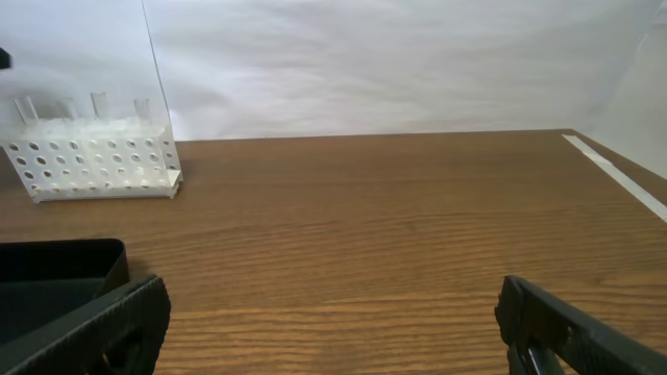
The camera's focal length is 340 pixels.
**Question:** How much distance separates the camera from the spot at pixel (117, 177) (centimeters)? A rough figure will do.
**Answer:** approximately 44 centimeters

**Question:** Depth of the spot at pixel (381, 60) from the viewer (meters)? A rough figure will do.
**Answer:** approximately 0.56 meters

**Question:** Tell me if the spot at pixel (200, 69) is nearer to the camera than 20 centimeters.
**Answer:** no

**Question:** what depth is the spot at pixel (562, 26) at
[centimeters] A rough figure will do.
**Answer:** approximately 56 centimeters

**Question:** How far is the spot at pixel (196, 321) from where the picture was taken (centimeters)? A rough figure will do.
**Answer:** approximately 29 centimeters

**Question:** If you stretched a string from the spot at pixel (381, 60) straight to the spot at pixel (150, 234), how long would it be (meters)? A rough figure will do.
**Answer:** approximately 0.43 meters

